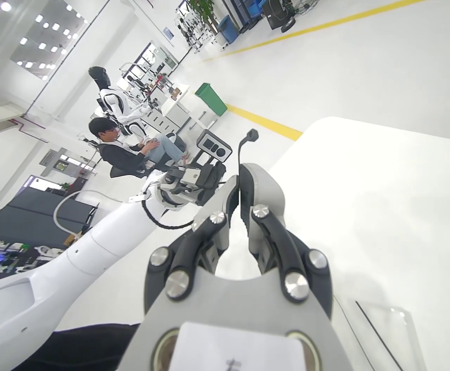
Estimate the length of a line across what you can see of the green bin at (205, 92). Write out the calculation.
Actual size ≈ 50.6 cm
Edges: (200, 87), (225, 110)
Apparent size = √((225 - 200)² + (110 - 87)²) = 34 px
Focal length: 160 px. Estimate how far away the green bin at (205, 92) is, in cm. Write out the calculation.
Distance = focal length · actual size / apparent size = 160 · 50.6 / 34 = 238.1 cm
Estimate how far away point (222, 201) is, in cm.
9.4
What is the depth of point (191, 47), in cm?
580.1
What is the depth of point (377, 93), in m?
1.12
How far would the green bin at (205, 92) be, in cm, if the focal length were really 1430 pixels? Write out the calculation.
Distance = focal length · actual size / apparent size = 1430 · 50.6 / 34 = 2128.2 cm
